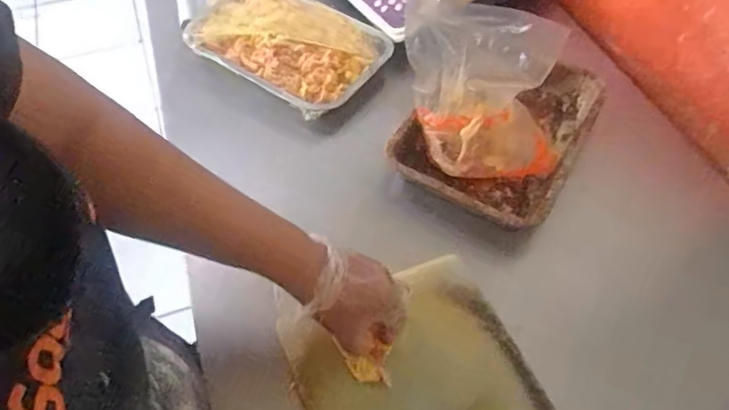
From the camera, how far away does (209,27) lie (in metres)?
0.833

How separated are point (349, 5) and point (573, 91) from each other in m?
0.379

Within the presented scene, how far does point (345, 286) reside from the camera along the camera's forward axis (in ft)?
1.644

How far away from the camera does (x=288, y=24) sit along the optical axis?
827mm

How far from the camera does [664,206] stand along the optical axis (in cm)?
81.3

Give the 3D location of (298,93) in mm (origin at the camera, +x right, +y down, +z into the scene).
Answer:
(-97, -164, 763)

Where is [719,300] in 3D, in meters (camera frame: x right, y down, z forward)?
(0.471, 0.124, 0.763)

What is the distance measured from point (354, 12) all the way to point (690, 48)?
0.496 m

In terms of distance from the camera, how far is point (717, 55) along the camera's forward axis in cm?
75.0

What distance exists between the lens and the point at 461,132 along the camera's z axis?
655mm

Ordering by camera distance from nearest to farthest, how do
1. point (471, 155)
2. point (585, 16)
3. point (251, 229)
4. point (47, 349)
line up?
point (47, 349), point (251, 229), point (471, 155), point (585, 16)

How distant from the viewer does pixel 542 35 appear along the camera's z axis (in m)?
0.630

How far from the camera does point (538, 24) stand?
62.7 cm

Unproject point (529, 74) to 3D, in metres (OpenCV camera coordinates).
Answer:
(0.193, -0.157, 0.642)

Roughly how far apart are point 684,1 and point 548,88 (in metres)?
0.211

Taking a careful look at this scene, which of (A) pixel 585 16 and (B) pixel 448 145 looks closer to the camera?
(B) pixel 448 145

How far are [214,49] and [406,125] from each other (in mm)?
327

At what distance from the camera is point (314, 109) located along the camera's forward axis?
74.4 cm

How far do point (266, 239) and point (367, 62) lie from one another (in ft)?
1.346

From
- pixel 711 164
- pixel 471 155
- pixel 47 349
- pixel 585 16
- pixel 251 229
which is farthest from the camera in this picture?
pixel 585 16

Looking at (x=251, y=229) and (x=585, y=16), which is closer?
(x=251, y=229)

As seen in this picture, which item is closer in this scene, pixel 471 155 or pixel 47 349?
pixel 47 349

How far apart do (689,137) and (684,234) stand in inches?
5.60
